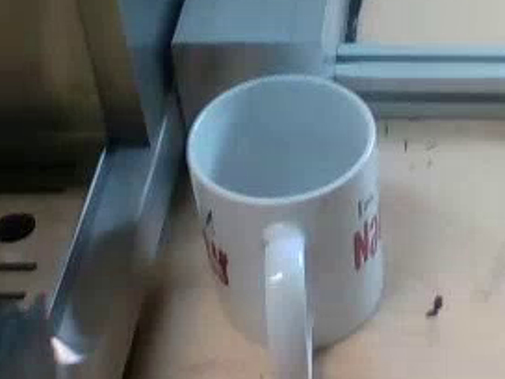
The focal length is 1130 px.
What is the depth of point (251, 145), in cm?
52.6
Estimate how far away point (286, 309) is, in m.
0.441
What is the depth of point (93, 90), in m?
0.530
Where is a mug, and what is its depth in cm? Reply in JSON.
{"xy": [284, 145], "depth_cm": 53.1}
